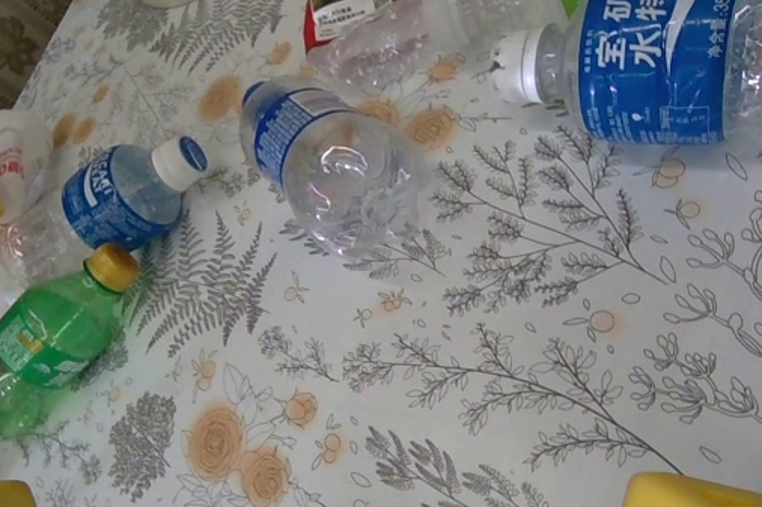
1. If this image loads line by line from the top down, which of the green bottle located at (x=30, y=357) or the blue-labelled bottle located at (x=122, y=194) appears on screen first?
The blue-labelled bottle.
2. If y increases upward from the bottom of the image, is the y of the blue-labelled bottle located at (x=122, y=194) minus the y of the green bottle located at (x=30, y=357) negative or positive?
Positive.
